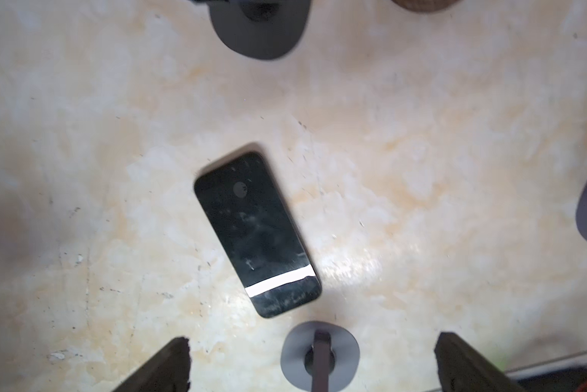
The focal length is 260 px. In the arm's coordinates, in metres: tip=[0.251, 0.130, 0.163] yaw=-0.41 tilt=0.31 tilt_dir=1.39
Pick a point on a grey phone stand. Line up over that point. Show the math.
Grey phone stand: pixel (320, 357)
Spot straight below the gripper: (322, 236)
Offset right in the picture ≈ -0.002 m
Offset up in the picture ≈ -0.106 m
Picture right, in the arm's axes = (cos(yaw), sin(yaw)) = (cos(-0.41), sin(-0.41)) = (0.917, -0.399)
Picture up, in the arm's axes = (-sin(yaw), cos(yaw)) = (0.399, 0.917)
Move = offset right × picture right + offset up × picture up = -0.002 × (0.917, -0.399) + (-0.106) × (0.399, 0.917) = (-0.044, -0.096) m
Target = tip + move = (0.251, 0.130) + (-0.044, -0.096) = (0.207, 0.034) m
Distance to move = √((-0.044)² + (-0.096)²) = 0.106 m
Lined up already (within 0.02 m)? 0.106 ≥ 0.02, so no
